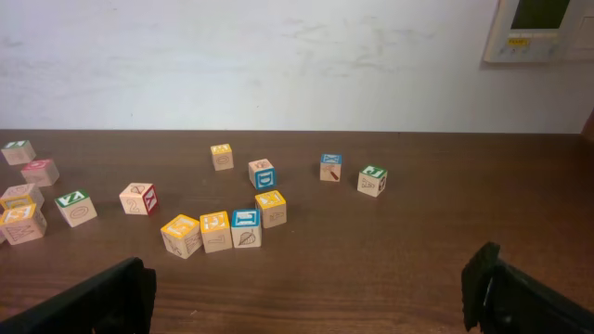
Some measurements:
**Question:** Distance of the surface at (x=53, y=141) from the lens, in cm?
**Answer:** 59.3 cm from the camera.

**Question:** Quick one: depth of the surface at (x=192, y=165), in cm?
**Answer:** Maybe 50.3 cm.

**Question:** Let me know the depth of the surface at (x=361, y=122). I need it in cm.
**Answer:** It's roughly 61.7 cm from the lens.

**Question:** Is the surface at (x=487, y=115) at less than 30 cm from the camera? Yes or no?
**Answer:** no

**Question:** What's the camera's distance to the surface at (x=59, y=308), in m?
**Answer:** The camera is 0.060 m from the surface at (x=59, y=308).

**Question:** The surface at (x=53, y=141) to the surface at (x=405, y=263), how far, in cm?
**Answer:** Around 67.4 cm, point to point.

